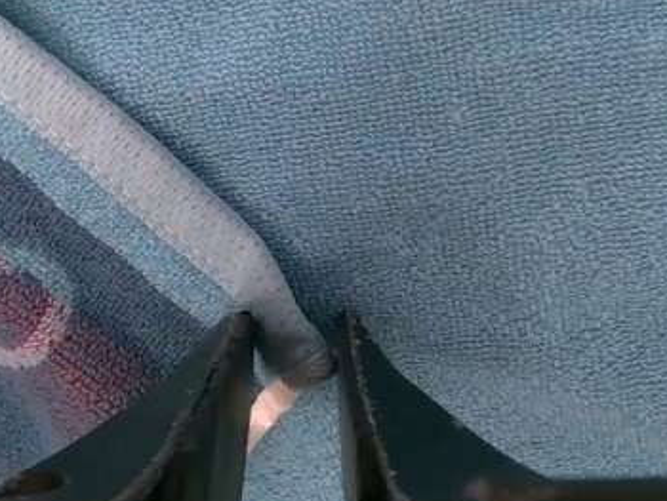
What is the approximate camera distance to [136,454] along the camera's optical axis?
0.083 metres

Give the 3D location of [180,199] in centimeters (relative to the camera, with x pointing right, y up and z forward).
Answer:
(-3.0, 1.0, 14.8)

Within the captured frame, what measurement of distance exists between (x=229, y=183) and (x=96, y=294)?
0.043 m

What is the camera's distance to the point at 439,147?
135mm

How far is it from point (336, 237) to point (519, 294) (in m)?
0.038

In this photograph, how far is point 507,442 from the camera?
16.5 centimetres

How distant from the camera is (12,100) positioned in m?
0.144

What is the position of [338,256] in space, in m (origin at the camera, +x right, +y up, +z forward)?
(0.001, -0.001, 0.149)

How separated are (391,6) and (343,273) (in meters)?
0.054

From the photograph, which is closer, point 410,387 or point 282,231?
point 410,387

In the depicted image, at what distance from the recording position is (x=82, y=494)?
69 mm

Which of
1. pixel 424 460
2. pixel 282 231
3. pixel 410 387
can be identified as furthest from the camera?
pixel 282 231

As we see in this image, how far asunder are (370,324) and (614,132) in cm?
6.1

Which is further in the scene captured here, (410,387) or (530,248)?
(530,248)

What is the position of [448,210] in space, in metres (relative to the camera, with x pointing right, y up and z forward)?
(0.022, 0.008, 0.141)

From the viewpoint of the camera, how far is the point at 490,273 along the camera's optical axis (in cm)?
14.6

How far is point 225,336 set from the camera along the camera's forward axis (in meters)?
0.131

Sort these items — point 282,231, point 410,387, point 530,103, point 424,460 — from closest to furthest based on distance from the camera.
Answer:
point 424,460, point 410,387, point 530,103, point 282,231

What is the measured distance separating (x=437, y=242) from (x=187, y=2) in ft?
0.212

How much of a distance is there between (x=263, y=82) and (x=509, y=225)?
0.053 metres

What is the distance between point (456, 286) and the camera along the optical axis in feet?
0.487

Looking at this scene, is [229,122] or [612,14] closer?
[612,14]

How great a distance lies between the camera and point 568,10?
0.394 ft
